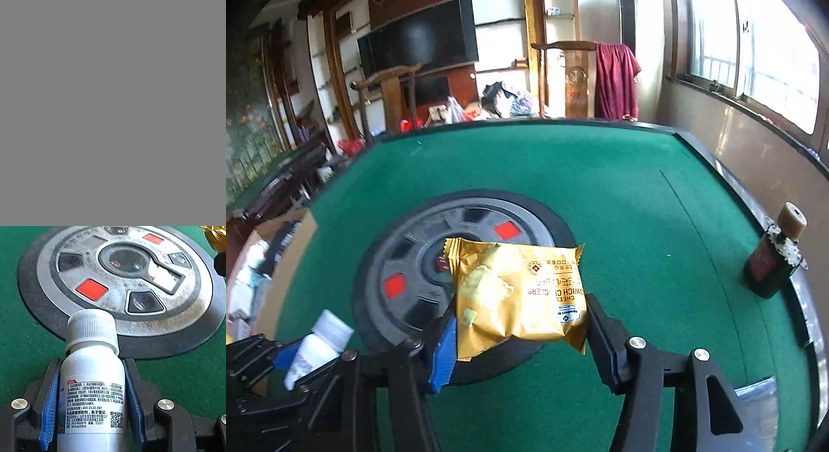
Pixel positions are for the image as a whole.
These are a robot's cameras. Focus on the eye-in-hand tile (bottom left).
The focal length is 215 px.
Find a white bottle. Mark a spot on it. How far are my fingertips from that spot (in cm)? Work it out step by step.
Where the fingertips would meet: at (90, 370), depth ≈ 13.1 cm
White bottle: at (93, 393), depth ≈ 8.8 cm
Ahead = object depth - fingertip depth = 8.8 - 13.1 = -4.3 cm
Right of the fingertips ≈ 0.2 cm
Down from the fingertips ≈ -0.1 cm
Straight-line distance = √(ahead² + right² + down²) = √((-4.3)² + 0.2² + (-0.1)²) = 4.3 cm
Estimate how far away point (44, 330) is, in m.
0.167
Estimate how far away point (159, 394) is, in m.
0.084
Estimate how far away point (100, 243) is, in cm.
24.3
